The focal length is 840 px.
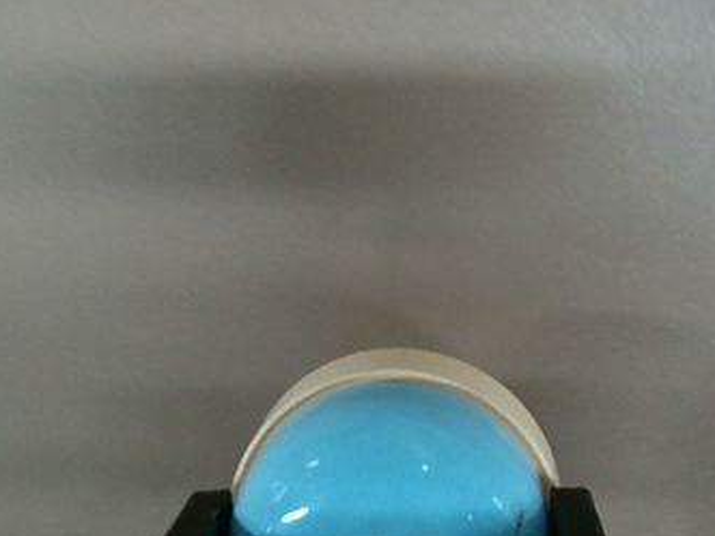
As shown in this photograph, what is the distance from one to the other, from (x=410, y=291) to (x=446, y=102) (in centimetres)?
4.9

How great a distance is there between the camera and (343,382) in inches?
6.11

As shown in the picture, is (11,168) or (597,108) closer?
(597,108)

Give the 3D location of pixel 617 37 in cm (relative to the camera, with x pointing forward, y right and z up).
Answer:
(19.3, 6.3, 5.6)

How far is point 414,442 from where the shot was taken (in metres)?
0.137

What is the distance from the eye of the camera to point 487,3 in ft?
0.648

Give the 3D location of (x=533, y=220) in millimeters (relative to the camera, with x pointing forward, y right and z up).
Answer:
(206, 44, 12)

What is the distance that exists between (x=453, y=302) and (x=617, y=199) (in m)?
0.049

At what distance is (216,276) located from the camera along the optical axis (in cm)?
22.4

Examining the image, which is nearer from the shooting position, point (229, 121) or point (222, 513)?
point (222, 513)

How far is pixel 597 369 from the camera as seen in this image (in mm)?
210

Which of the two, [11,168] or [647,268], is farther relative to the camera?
[11,168]

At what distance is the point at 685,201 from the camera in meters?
0.198

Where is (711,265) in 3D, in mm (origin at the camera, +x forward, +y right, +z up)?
(200, 88, 0)

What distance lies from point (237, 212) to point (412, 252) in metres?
0.046

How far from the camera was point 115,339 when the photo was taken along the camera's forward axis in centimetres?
23.3

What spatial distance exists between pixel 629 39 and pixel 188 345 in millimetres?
139

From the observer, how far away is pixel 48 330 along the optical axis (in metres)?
0.236

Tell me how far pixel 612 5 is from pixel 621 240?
0.188 feet

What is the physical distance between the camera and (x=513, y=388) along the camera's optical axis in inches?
8.49

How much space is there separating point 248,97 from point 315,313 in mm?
58

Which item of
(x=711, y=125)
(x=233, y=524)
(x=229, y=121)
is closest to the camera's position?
(x=233, y=524)

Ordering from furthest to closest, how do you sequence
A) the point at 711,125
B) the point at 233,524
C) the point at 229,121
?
the point at 229,121, the point at 711,125, the point at 233,524
